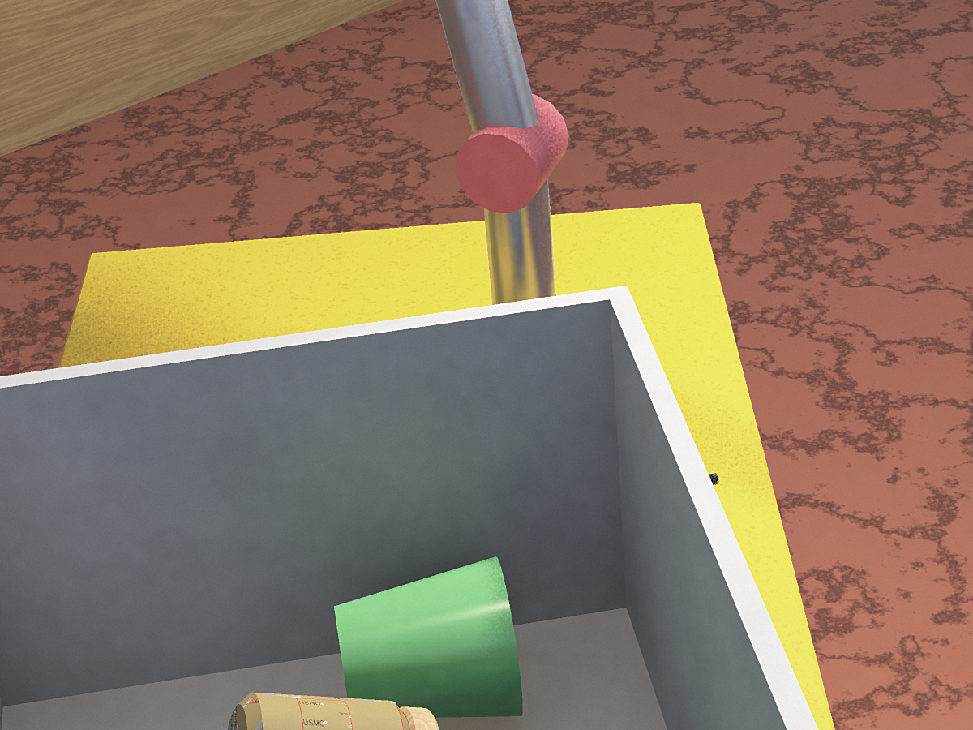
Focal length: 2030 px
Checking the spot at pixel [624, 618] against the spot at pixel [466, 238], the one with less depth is the spot at pixel [624, 618].
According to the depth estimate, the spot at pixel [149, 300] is 161cm from the camera.
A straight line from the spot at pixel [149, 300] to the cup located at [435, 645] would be 59cm long.
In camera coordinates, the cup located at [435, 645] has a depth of 111cm.
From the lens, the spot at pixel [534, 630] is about 122cm away.
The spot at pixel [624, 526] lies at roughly 119cm from the camera.
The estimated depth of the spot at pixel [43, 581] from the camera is 116cm.
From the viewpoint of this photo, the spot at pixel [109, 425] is 111cm away.
